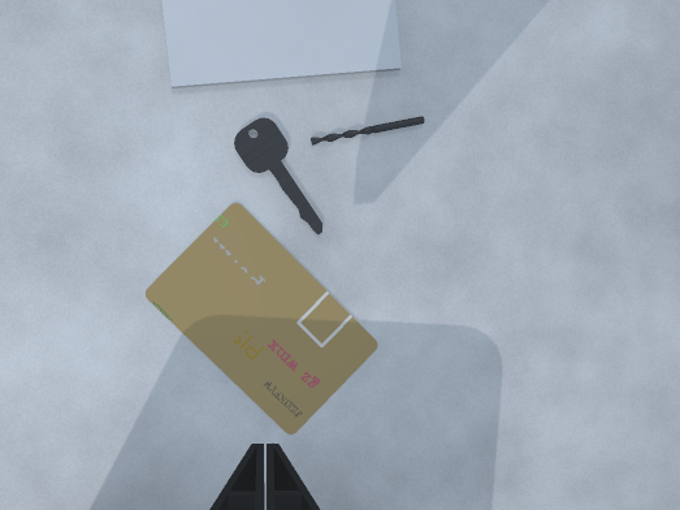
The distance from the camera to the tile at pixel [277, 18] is 0.26 meters.
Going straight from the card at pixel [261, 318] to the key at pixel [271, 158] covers 0.07 meters.
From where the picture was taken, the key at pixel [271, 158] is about 0.26 meters away.
